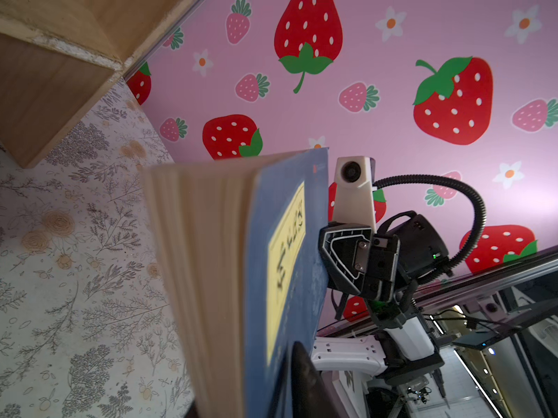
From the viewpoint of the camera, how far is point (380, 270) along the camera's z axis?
244mm

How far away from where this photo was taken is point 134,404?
293mm

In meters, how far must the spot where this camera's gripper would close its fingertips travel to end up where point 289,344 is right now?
0.012

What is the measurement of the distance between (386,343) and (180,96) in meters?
0.813

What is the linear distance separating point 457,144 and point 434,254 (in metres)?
0.467

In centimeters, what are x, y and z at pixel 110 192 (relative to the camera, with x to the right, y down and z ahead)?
(-31.8, -2.8, 42.0)

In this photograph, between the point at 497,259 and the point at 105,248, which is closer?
the point at 105,248

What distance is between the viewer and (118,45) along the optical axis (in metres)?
0.255

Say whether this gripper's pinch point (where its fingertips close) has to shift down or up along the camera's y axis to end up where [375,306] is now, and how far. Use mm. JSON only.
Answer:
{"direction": "down", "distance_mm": 75}

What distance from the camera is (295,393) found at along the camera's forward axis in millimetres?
65

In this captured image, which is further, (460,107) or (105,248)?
(460,107)

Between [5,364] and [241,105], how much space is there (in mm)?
647

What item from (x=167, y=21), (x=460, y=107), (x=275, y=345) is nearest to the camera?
(x=275, y=345)

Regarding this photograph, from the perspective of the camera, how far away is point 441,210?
0.662 meters

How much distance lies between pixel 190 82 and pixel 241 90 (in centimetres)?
15.5

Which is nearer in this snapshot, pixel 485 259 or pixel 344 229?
pixel 344 229

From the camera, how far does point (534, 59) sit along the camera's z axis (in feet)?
1.845

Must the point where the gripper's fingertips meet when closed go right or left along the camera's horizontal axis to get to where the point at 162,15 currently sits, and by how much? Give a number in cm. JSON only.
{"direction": "left", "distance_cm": 11.6}

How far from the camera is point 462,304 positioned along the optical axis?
70.8 centimetres

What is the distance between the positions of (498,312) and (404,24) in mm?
736

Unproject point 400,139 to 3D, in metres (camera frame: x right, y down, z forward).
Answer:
(0.311, -0.167, 0.635)

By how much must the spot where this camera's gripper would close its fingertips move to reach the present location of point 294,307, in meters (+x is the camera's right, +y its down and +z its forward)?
(0.014, -0.014, 0.012)

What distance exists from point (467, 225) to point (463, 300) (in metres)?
0.208

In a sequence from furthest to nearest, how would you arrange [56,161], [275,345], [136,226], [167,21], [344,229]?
[136,226]
[56,161]
[167,21]
[344,229]
[275,345]

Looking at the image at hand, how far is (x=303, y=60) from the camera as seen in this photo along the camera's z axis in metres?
0.626

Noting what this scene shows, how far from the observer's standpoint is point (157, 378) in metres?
0.338

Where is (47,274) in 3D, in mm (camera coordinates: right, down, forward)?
(-297, 78, 276)
